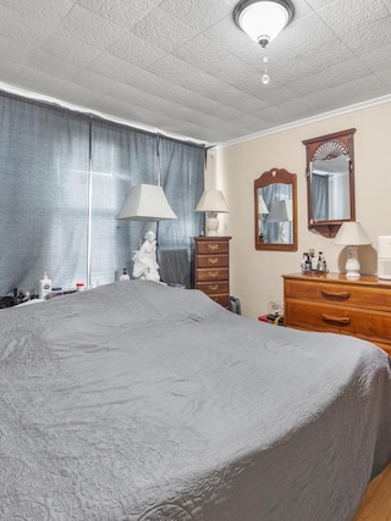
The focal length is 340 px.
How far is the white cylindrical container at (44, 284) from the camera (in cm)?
252.3
